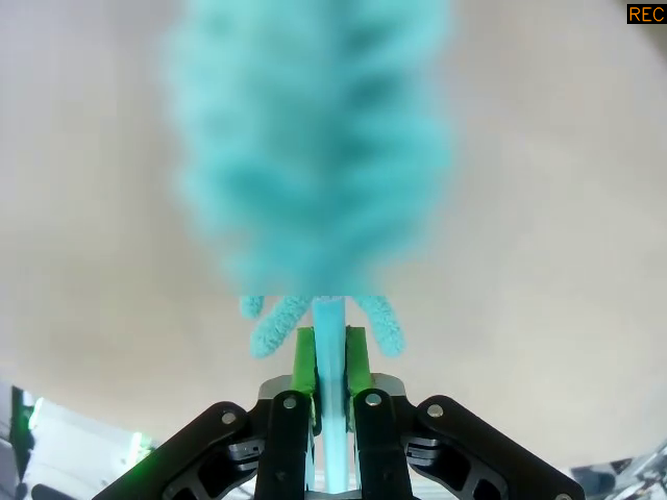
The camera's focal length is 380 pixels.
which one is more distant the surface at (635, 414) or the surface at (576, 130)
surface at (635, 414)

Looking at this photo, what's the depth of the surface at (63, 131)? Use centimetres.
14.1

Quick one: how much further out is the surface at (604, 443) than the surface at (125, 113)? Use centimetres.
24.4

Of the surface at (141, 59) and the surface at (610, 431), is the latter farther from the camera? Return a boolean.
true

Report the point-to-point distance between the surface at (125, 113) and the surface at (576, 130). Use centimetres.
22.5

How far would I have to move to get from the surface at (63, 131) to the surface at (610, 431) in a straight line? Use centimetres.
62.1

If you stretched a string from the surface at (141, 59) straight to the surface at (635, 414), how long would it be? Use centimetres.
61.7

